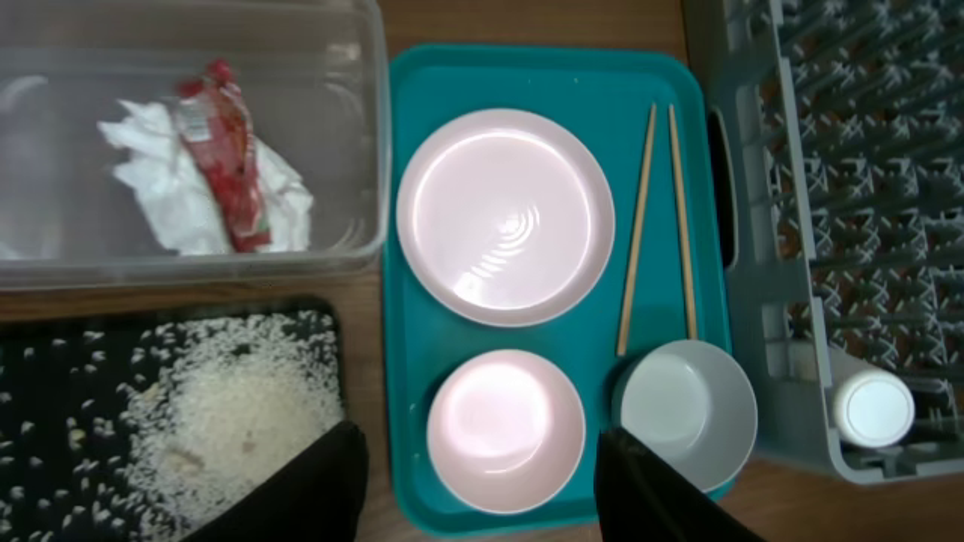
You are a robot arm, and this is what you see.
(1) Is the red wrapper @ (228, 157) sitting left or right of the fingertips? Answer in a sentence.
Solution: With respect to the fingers, the red wrapper @ (228, 157) is located on the left.
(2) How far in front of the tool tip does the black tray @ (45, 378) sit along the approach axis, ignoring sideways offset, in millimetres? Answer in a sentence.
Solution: The approach depth from the fingertips to the black tray @ (45, 378) is about 214 mm.
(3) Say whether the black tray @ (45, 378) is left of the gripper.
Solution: Yes.
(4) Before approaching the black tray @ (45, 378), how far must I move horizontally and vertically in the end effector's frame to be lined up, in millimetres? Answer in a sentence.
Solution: In the end effector's frame, pointing the fingers straight at the black tray @ (45, 378) calls for a shift of 323 mm left and 156 mm down.
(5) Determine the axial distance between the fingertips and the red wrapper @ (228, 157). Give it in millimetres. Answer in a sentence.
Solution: The gripper's remaining advance to be level with the red wrapper @ (228, 157) is 289 mm.
